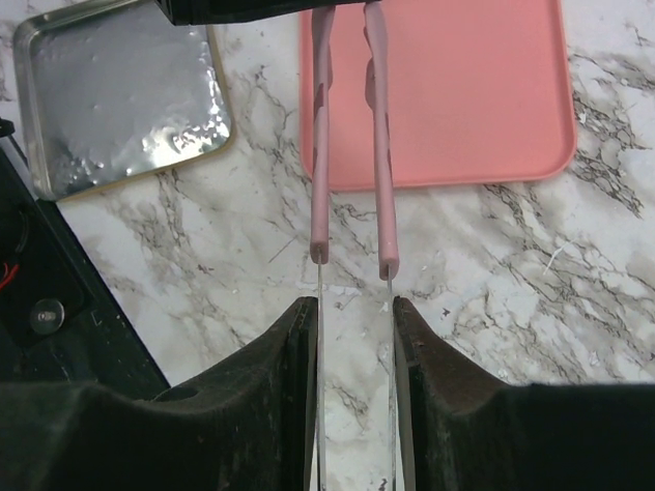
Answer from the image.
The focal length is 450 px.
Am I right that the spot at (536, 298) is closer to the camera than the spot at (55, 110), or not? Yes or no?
Yes

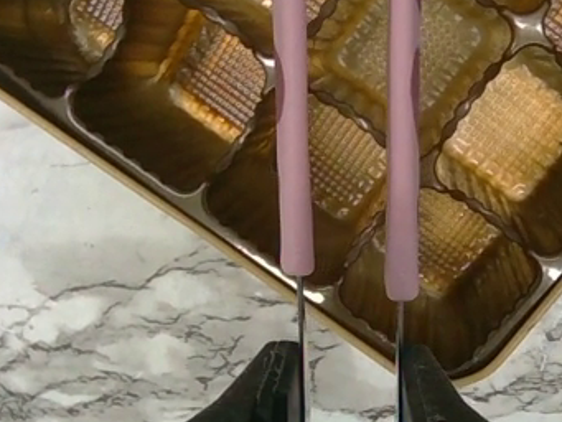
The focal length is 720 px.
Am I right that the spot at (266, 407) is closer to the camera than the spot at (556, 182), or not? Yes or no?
Yes

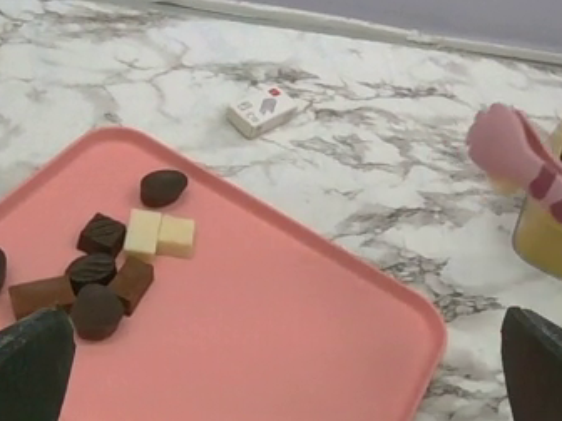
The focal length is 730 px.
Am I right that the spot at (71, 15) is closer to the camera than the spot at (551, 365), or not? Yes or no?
No

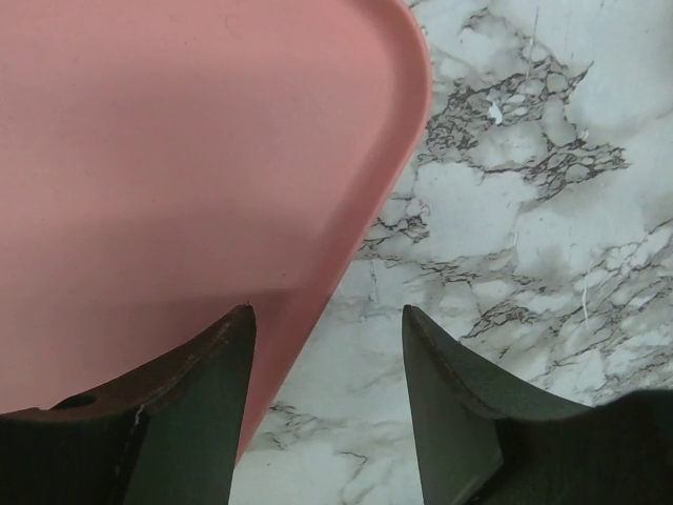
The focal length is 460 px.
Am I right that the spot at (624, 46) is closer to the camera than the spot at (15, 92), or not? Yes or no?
No

